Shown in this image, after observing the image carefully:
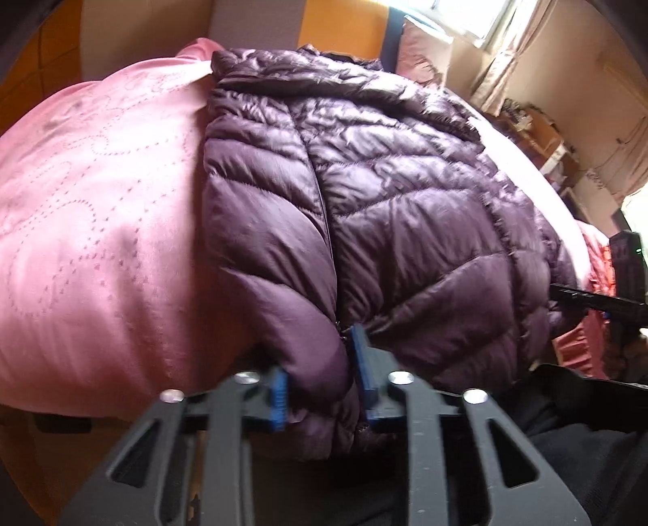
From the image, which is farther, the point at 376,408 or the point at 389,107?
the point at 389,107

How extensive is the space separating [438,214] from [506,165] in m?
0.432

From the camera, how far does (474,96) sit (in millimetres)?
1194

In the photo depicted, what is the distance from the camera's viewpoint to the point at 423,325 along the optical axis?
12.4 cm

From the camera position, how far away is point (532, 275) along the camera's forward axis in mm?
159

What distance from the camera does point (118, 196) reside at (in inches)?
4.98

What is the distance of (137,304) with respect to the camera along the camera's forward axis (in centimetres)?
10.0

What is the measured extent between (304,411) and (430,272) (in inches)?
3.78

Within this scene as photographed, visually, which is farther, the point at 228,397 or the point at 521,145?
the point at 521,145

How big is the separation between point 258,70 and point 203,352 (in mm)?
300

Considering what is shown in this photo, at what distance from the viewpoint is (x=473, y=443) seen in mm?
46

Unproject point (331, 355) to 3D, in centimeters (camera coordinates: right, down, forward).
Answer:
(0.3, 3.3, 9.4)

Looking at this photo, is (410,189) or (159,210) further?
(410,189)

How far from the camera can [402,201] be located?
0.146 metres

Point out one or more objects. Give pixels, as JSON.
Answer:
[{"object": "pink bedspread", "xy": [101, 227]}]

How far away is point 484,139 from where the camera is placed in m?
0.425

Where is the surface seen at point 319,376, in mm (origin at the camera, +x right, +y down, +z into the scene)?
(-2, 39, 87)
